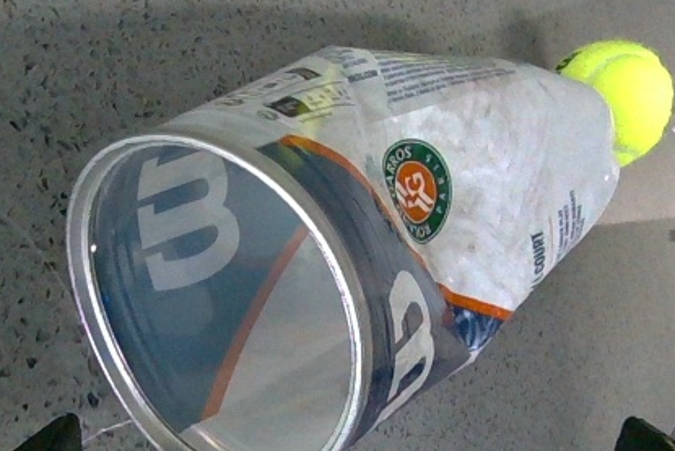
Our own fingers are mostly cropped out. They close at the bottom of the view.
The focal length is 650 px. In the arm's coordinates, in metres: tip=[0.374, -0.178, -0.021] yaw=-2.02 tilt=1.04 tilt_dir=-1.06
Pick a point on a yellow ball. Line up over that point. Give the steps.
Yellow ball: at (625, 70)
Where the gripper would land: (93, 449)
Error right in the image ≈ 0.235 m
Error up in the image ≈ 0.192 m
Image right, in the arm's axes = (cos(yaw), sin(yaw)) = (cos(-2.02), sin(-2.02)) = (-0.434, -0.901)
Image up, in the arm's axes = (-sin(yaw), cos(yaw)) = (0.901, -0.434)
Move = error right * image right + error up * image up = 0.235 * (-0.434, -0.901) + 0.192 * (0.901, -0.434) = (0.071, -0.295) m
Target = tip + move = (0.374, -0.178) + (0.071, -0.295) = (0.445, -0.473) m
Distance to move = sqrt(0.071^2 + (-0.295)^2) = 0.303 m
Already lined up (within 0.02 m)? 0.303 >= 0.02, so no
